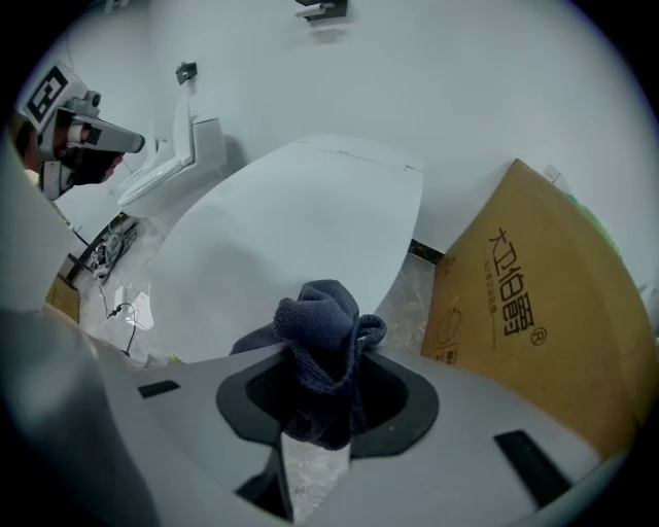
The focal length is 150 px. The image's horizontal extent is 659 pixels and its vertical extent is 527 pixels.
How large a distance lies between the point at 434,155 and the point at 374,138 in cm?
24.8

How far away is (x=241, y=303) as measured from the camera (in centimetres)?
13.9

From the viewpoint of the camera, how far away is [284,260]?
0.17 m

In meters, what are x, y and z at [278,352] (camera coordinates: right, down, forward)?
(-0.029, 0.048, 0.077)

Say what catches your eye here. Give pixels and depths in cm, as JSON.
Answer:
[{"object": "dark blue cloth", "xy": [324, 344], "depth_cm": 8.2}]

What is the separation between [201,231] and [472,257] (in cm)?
76.8

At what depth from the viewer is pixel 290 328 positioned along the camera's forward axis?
0.08 m

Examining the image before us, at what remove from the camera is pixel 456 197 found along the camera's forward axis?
52.2cm

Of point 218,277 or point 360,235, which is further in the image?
point 360,235

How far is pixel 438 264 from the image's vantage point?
0.76m

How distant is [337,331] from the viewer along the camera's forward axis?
0.09m

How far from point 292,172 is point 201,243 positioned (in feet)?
0.71

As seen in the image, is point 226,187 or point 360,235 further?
point 226,187

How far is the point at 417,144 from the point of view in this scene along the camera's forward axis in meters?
0.46

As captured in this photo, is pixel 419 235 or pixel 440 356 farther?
pixel 419 235

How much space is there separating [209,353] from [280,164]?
369 millimetres

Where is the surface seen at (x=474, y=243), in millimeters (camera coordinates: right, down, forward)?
(553, -85, 476)

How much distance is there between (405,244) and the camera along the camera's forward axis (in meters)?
0.19
